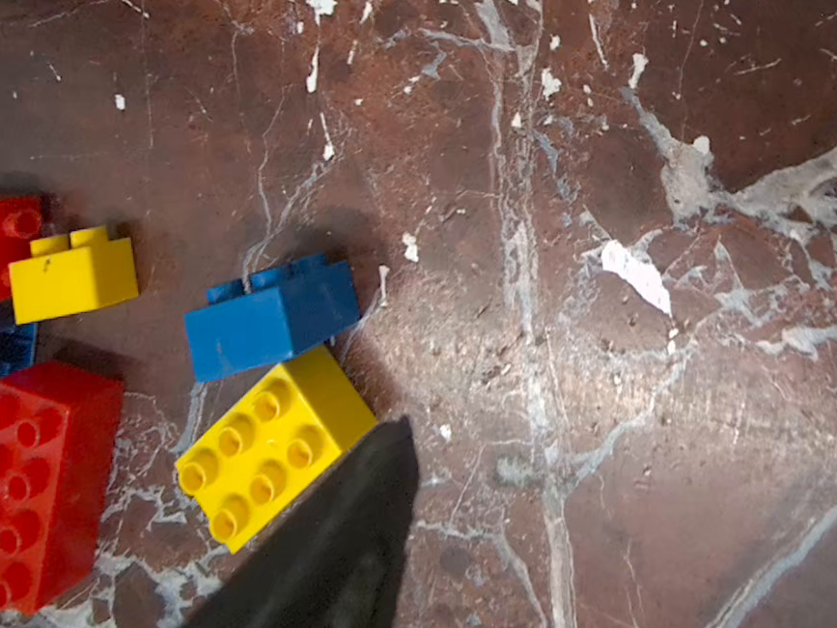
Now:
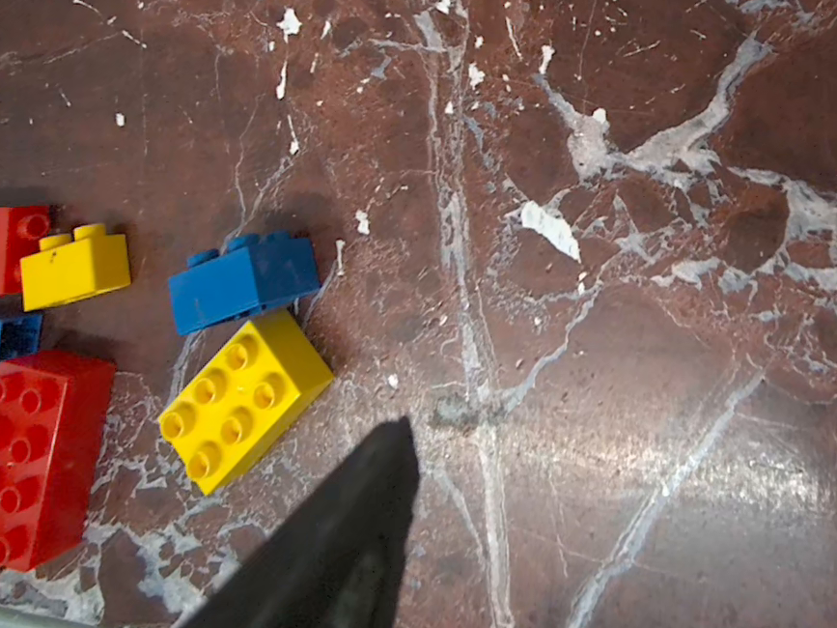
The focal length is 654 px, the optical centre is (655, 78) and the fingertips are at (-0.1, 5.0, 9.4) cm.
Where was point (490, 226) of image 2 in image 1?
[564, 265]
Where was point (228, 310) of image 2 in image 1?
[256, 360]
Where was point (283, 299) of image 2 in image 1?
[318, 340]
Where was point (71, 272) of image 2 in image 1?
[69, 283]
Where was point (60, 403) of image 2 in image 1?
[61, 435]
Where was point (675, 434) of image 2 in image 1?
[776, 523]
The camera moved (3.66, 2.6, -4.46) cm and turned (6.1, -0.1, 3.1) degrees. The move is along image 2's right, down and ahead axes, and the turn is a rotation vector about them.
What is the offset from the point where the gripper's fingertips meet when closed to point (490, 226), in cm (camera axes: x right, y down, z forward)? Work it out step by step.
Match in image 1: (564, 265)
Lens distortion: small
Corrected for the turn = (564, 265) rotated by (-6.1, 0.1, -3.1) degrees = (574, 348)
Parallax in y = 348 − 226 = 122 px
Pixels from centre = 348 − 78 = 270 px
Depth = (focal length × move down − pixels from centre × move ahead) ÷ parallax = (654 × 2.6 − 270 × (-4.46)) ÷ 122 = (1700.4 − (-1204.2)) ÷ 122 = 2904.6 ÷ 122 = 23.8 cm
Right of the camera ≈ -6.0 cm
Down from the camera ≈ 5.0 cm
Offset = (right, down, depth) − fingertips = (-6.0, 5.0, 23.8) − (-0.1, 5.0, 9.4) = (-5.9, 0.0, 14.4) cm
If I closed now, would that point be between the fingertips? no
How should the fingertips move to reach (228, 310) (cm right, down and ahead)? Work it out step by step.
Match in image 1: (256, 360)
Lens distortion: small
Corrected for the turn = (256, 360) rotated by (-6.1, 0.1, -3.1) degrees = (254, 469)
Parallax in y = 469 − 310 = 159 px
Pixels from centre = 469 − 78 = 391 px
Depth = (focal length × move down − pixels from centre × move ahead) ÷ parallax = (654 × 2.6 − 391 × (-4.46)) ÷ 159 = (1700.4 − (-1743.86)) ÷ 159 = 3444.26 ÷ 159 = 21.7 cm
Right of the camera ≈ -14.2 cm
Down from the camera ≈ 7.2 cm
Offset = (right, down, depth) − fingertips = (-14.2, 7.2, 21.7) − (-0.1, 5.0, 9.4) = (-14.1, 2.2, 12.3) cm
If I closed now, would that point be between the fingertips? no
